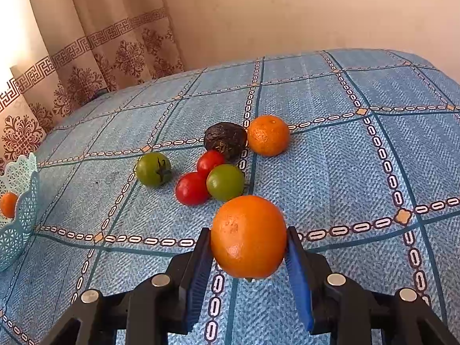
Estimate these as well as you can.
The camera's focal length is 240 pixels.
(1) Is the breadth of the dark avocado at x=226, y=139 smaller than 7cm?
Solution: Yes.
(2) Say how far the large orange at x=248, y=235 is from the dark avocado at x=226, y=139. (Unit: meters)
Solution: Approximately 0.125m.
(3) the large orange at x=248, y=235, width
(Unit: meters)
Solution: Approximately 0.035m.
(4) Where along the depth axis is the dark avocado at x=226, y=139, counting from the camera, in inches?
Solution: Approximately 8.3in.
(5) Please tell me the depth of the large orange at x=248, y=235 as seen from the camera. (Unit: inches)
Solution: Approximately 4.0in.
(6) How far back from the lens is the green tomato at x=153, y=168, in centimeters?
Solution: Approximately 20.9cm.
